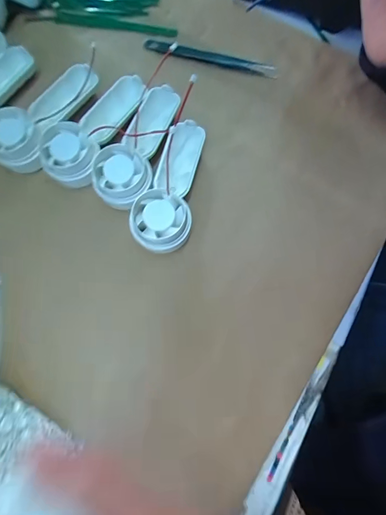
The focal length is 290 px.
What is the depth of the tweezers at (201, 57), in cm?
27.1
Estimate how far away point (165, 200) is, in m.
0.224
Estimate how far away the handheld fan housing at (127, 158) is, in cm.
24.1
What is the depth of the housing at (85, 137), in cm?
25.1
